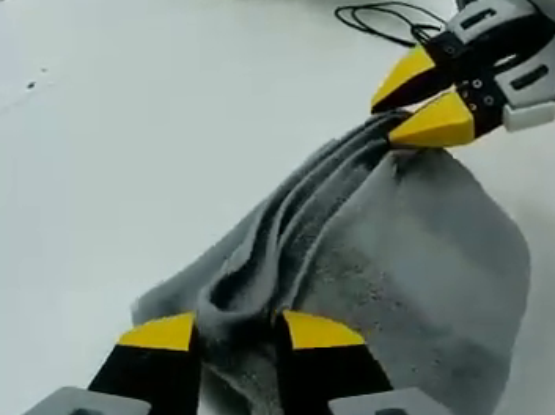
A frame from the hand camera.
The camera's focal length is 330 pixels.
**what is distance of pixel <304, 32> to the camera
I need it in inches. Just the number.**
17.1

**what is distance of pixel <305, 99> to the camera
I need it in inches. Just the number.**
12.7

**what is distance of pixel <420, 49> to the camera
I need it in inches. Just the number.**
7.1

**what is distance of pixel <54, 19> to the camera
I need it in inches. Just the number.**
16.4

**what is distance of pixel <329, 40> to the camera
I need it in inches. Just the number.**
16.7

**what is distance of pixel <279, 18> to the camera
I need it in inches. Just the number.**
18.1

